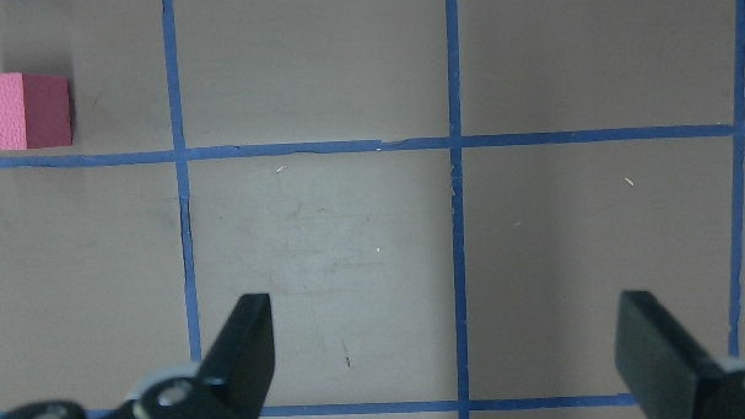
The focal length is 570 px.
[request] How much farther forward along the approach axis is the pink-red block near (34, 112) than the fingertips, in centimeters?
[reply] 30.1 cm.
[request] sideways offset the pink-red block near (34, 112) vs gripper
Give it in centimeters.
[reply] Left: 31.3 cm.
[request] How far above or below the gripper's pointing line does the pink-red block near (34, 112) sit in the in-hand camera, in centimeters?
[reply] Up: 1.7 cm.
